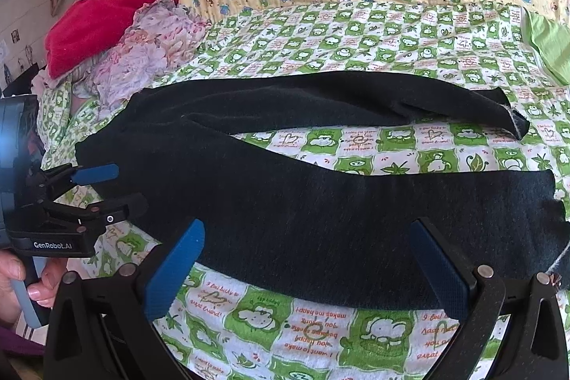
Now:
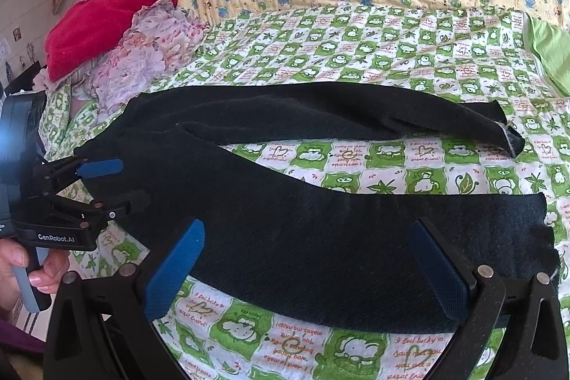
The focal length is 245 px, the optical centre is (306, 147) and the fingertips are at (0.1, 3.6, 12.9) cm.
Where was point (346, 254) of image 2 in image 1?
[365, 233]
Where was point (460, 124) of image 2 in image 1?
[467, 107]
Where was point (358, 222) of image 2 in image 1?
[374, 203]
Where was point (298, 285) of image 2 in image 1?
[318, 267]
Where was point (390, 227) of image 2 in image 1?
[408, 205]
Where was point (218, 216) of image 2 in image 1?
[227, 205]
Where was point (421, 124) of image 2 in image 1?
[429, 108]
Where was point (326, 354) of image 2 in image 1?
[352, 338]
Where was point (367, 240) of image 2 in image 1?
[386, 218]
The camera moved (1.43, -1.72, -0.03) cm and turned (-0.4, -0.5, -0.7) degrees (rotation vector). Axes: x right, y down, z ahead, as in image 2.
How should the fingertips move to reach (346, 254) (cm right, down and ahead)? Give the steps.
In image 1: (365, 233)
Lens distortion: too large to triangulate
Depth ≈ 16.9 cm
Right of the camera ≈ 3.0 cm
Down from the camera ≈ 8.0 cm
Offset = (right, down, depth) − fingertips = (3.0, 8.0, 16.9) − (0.1, 3.6, 12.9) = (2.9, 4.4, 4.0) cm
Between the fingers? no
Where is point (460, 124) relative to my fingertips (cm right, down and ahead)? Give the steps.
In image 1: (467, 107)
Lens distortion: too large to triangulate
Depth ≈ 21.2 cm
Right of the camera ≈ 15.6 cm
Down from the camera ≈ -2.4 cm
Offset = (right, down, depth) − fingertips = (15.6, -2.4, 21.2) − (0.1, 3.6, 12.9) = (15.5, -6.0, 8.3) cm
Between the fingers? no
